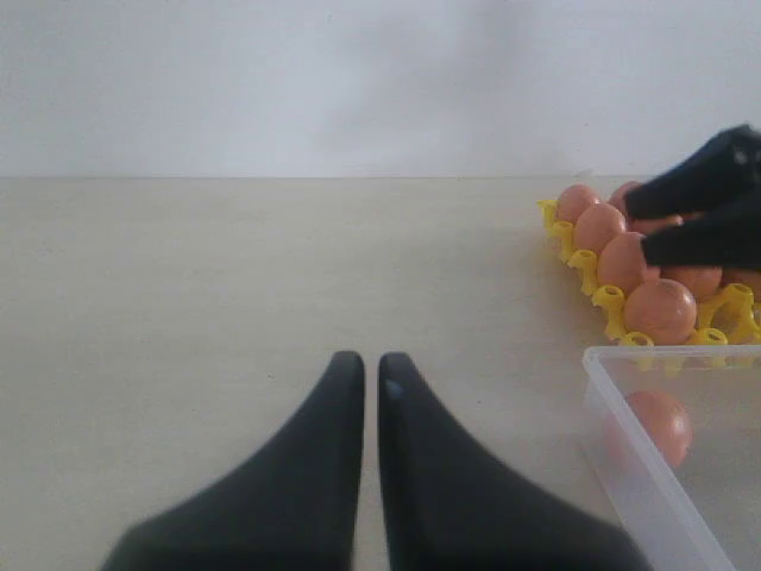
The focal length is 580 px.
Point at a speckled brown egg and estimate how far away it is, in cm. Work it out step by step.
Location: (577, 196)
Edges: (556, 218), (590, 189)
Apparent size = √((590 − 556)² + (218 − 189)²) = 45 px
Physical size ≈ 3.6 cm
Distance from the camera = focal length × physical size ÷ apparent size = 580 × 3.6 ÷ 45 = 46.4 cm
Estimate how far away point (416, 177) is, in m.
0.627
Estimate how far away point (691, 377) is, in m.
0.325
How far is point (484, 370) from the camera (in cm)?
37.5
